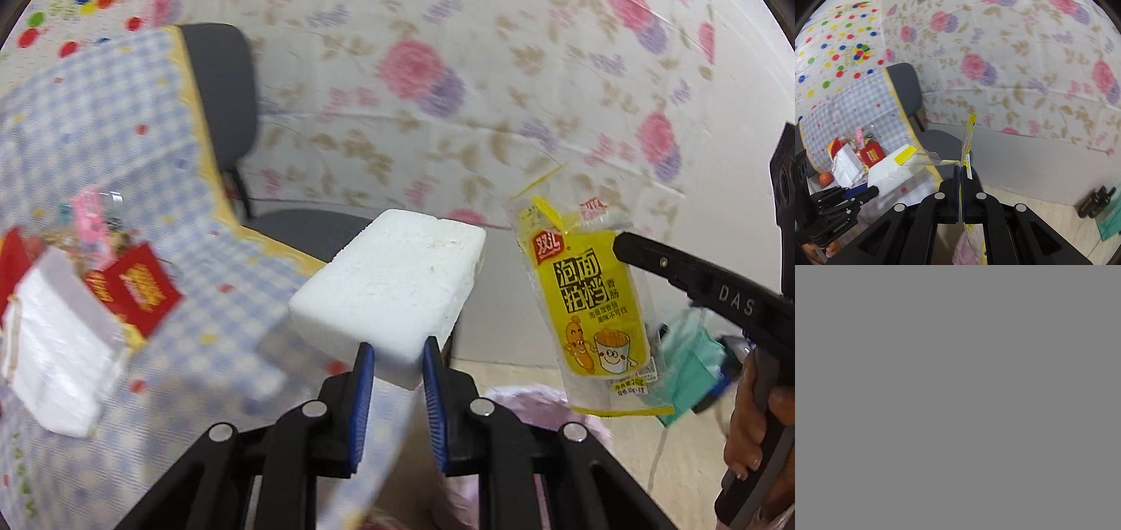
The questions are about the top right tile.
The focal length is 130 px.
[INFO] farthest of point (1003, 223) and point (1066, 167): point (1066, 167)
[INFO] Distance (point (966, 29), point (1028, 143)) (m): 0.508
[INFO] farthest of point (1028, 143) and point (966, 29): point (1028, 143)
